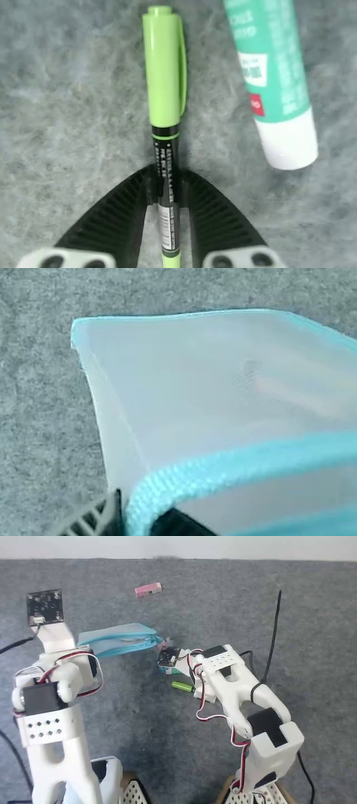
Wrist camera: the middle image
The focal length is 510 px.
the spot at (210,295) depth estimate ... 30.7 cm
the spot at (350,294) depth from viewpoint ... 30.9 cm
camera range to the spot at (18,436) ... 27.6 cm
